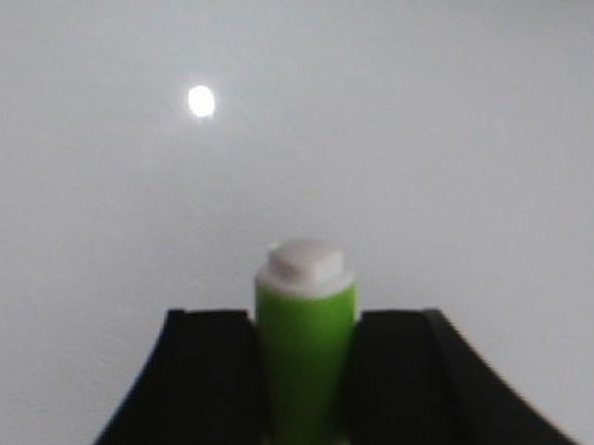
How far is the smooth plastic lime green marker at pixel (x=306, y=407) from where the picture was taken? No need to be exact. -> Approximately 11cm.
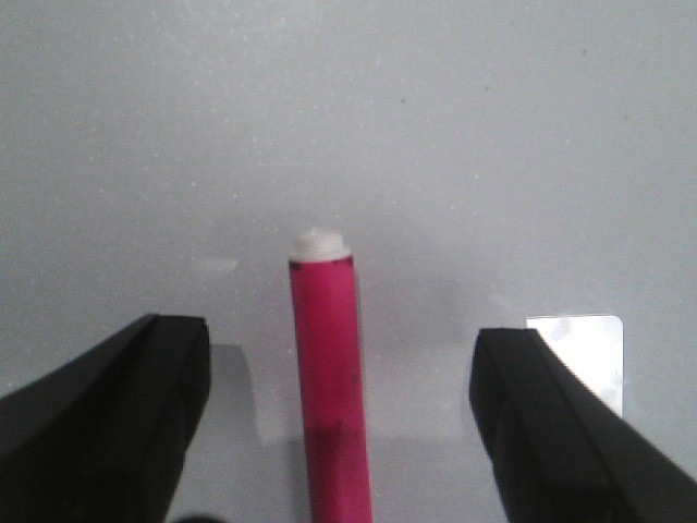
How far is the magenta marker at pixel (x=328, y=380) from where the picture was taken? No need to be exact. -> Approximately 13cm.
